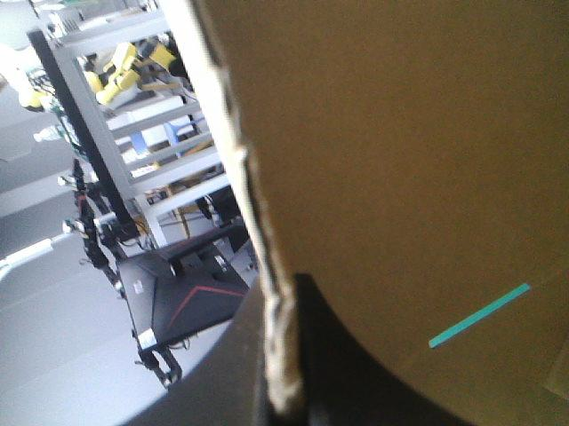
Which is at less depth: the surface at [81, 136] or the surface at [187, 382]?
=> The surface at [187, 382]
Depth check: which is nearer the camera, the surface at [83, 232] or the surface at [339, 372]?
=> The surface at [339, 372]
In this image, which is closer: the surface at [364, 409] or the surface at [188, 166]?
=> The surface at [364, 409]
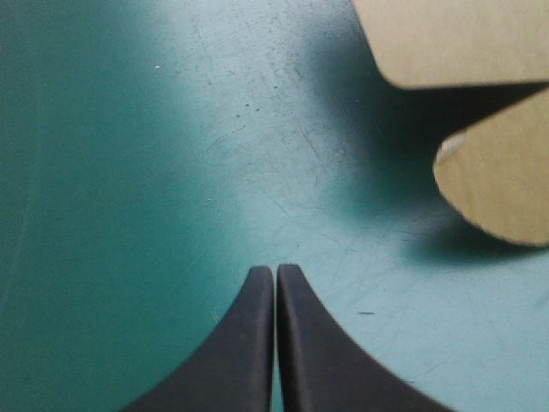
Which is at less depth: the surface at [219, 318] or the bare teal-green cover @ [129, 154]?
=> The surface at [219, 318]
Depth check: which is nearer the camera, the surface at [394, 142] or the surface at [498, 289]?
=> The surface at [498, 289]
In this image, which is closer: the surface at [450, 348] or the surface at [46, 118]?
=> The surface at [450, 348]
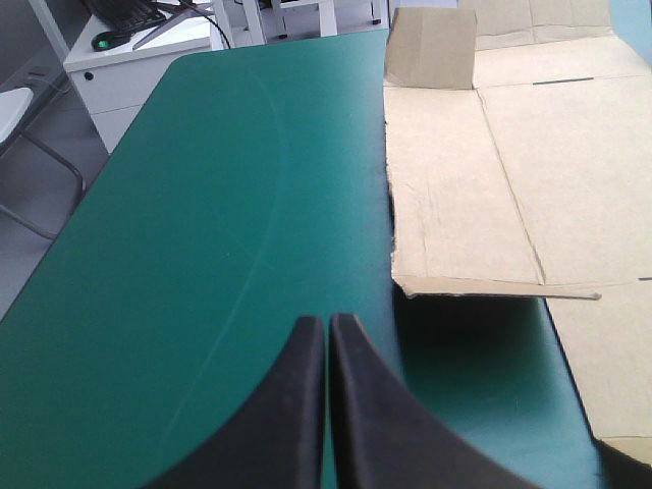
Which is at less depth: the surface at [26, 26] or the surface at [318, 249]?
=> The surface at [318, 249]
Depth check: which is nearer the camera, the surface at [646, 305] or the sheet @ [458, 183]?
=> The surface at [646, 305]
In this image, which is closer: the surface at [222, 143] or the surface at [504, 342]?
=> The surface at [504, 342]
